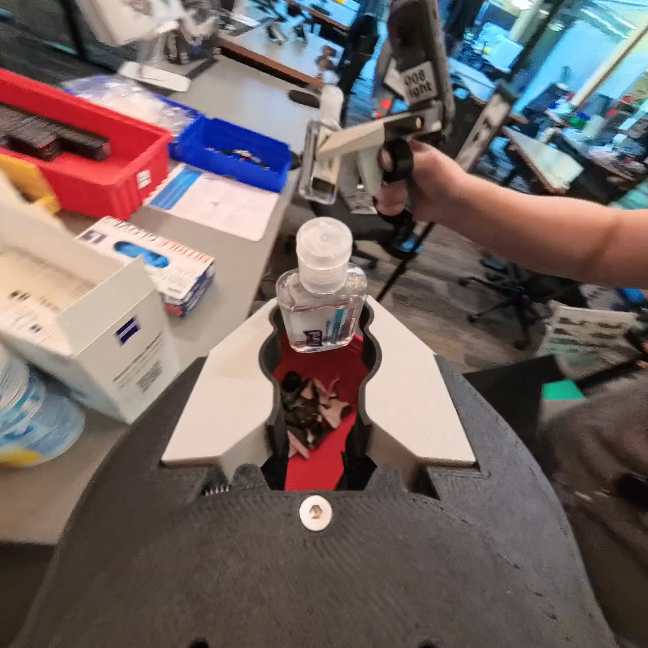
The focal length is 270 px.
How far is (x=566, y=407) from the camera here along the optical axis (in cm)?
51.4

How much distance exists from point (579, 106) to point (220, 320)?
21.186ft

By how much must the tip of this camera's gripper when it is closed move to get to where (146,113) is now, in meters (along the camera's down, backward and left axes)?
(-0.560, -0.591, 0.485)

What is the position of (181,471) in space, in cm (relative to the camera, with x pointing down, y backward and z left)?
(3.3, -6.1, 3.2)

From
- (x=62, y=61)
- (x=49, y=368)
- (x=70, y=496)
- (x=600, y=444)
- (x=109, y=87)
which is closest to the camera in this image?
(x=49, y=368)

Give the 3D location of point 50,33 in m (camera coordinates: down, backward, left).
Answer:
(-2.738, -2.560, 2.579)

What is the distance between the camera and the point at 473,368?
5.701ft

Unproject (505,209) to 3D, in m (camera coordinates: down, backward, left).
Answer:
(-0.132, -0.313, -0.209)

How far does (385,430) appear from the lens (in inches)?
2.70

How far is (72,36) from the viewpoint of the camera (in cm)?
235.6

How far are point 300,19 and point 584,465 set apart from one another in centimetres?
275.9

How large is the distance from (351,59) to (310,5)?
87.75 inches

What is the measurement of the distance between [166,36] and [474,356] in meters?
2.297

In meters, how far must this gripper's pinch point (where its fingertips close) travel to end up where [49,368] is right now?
0.317

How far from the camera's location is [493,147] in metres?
4.449

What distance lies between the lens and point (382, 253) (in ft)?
7.045

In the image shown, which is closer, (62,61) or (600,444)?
(600,444)

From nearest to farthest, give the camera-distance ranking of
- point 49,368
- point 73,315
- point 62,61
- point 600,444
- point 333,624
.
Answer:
point 333,624
point 73,315
point 49,368
point 600,444
point 62,61

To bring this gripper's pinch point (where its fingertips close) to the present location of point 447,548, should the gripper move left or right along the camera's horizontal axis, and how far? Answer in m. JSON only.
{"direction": "right", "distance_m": 0.021}

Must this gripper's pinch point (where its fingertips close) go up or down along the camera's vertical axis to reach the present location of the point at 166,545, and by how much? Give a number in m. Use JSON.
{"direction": "down", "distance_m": 0.052}

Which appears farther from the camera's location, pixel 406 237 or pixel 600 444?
pixel 406 237

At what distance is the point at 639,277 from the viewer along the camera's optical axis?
319 mm

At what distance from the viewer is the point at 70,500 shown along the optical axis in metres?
0.334

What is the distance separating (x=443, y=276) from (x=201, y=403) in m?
2.421

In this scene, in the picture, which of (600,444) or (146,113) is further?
(146,113)

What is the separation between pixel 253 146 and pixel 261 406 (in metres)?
1.054

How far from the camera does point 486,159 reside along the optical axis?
13.859 feet
